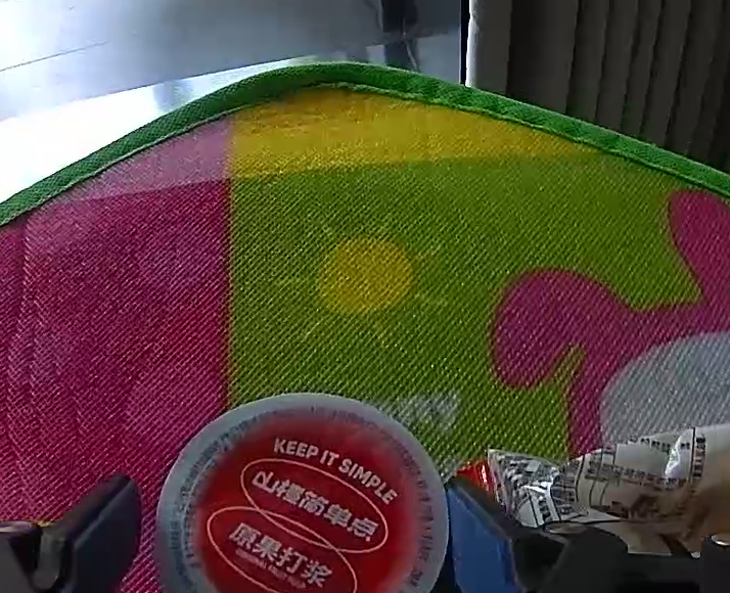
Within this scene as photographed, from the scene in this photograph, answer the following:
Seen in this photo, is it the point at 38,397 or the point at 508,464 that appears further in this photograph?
the point at 38,397

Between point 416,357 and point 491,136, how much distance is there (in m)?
0.08

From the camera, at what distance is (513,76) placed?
27.39 inches

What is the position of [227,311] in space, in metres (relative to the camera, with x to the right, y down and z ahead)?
(-0.034, 0.004, 0.189)

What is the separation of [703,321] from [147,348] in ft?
0.46

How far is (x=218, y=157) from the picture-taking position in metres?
0.22

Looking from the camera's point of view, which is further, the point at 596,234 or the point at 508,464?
the point at 596,234

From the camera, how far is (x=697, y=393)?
0.537ft

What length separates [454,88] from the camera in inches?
9.12

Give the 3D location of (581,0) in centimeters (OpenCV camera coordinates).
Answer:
(19.9, -26.4, 62.9)

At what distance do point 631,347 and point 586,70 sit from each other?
585 mm

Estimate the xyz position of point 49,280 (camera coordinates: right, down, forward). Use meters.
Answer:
(-0.089, -0.005, 0.202)

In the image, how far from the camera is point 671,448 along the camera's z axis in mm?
135

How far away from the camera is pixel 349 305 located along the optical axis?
186 mm

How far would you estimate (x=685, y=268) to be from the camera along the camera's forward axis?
0.19 metres

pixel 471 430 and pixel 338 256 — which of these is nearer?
pixel 471 430

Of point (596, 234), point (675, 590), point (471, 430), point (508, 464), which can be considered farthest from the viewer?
point (596, 234)

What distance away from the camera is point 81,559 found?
0.09 metres

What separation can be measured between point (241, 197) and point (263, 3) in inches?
47.33

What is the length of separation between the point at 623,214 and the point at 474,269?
0.150 ft

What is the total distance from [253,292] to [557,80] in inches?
23.18

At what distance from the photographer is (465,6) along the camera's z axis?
2.201ft

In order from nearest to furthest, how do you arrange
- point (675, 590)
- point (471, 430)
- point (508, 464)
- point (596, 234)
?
point (675, 590), point (508, 464), point (471, 430), point (596, 234)
